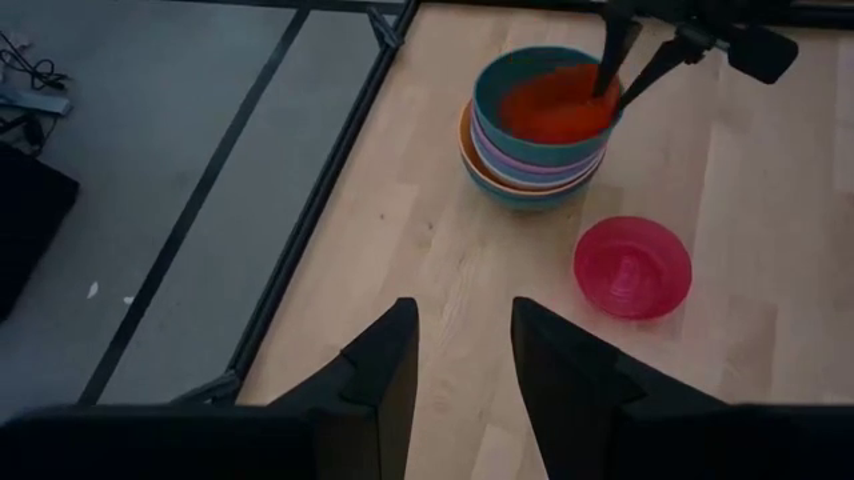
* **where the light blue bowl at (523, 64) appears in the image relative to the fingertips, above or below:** above
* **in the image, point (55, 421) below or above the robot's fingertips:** below
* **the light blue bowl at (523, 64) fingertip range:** 43.3 cm
